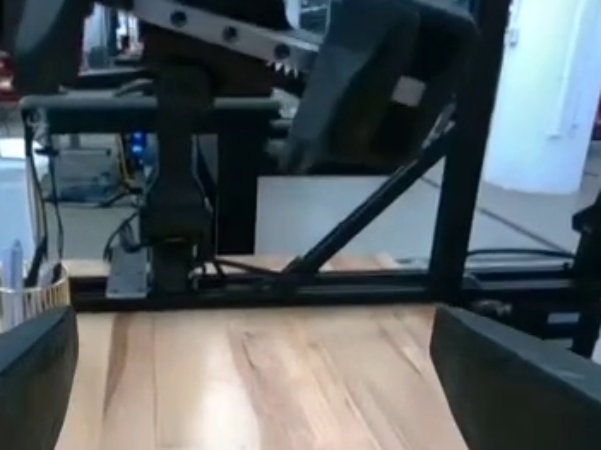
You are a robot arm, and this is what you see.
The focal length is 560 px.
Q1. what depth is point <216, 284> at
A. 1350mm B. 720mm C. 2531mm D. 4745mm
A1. B

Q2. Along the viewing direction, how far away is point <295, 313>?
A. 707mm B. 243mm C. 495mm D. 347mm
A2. A

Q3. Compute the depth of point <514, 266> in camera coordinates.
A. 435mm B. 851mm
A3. B

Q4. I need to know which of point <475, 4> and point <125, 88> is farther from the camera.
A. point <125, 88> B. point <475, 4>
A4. A

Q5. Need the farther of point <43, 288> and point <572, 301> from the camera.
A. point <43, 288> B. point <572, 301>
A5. B

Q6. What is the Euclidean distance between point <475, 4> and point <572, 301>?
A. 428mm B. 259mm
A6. A

